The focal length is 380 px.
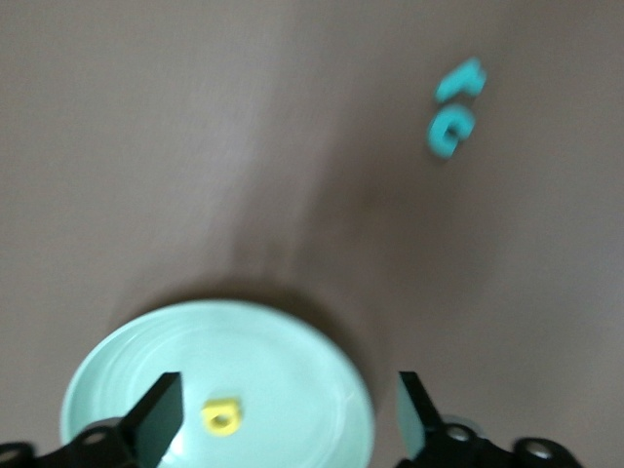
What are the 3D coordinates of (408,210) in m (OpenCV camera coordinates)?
(0.058, -0.018, 0.236)

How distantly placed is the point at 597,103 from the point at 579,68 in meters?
0.024

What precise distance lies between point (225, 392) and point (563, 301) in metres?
0.237

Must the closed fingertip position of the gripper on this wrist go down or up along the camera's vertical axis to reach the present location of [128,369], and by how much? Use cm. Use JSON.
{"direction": "down", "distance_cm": 2.2}

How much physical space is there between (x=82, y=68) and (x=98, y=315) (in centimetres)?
15.1

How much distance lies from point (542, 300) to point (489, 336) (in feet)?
0.139

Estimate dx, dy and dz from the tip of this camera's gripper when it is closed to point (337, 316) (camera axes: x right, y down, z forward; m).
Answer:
(0.025, -0.010, 0.086)

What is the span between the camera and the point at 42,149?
220mm

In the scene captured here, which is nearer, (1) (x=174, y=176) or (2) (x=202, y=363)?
(1) (x=174, y=176)

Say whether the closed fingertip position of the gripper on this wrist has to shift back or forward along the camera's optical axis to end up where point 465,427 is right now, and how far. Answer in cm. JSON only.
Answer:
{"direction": "back", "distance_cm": 5.8}

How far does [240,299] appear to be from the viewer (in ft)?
0.806

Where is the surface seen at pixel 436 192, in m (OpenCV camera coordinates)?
(0.075, -0.028, 0.234)

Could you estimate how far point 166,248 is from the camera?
23.6 cm

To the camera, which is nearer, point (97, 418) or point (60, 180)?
point (60, 180)

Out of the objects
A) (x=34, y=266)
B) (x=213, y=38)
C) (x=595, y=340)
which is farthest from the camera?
(x=595, y=340)

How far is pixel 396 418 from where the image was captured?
0.890ft

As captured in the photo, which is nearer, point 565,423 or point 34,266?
point 34,266

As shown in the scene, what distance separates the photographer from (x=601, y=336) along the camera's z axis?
0.857 feet

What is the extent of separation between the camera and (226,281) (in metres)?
0.242

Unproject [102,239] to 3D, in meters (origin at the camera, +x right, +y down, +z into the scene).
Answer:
(-0.132, 0.001, 0.234)

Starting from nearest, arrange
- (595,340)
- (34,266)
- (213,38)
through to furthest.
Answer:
(213,38) → (34,266) → (595,340)

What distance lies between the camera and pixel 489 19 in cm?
21.1

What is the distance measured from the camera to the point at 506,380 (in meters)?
0.268

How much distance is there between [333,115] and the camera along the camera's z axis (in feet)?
0.724

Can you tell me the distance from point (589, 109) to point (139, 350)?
313 millimetres

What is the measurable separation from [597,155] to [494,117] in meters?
0.071

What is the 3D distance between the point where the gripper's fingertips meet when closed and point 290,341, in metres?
0.077
